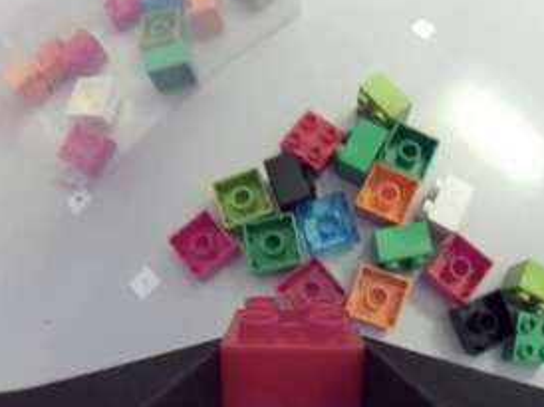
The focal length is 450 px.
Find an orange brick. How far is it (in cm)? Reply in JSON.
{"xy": [378, 294], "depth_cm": 25.9}
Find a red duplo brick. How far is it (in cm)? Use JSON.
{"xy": [290, 348], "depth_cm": 9.8}
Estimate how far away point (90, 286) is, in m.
0.292
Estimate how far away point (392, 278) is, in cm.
25.7
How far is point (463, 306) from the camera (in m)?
0.248
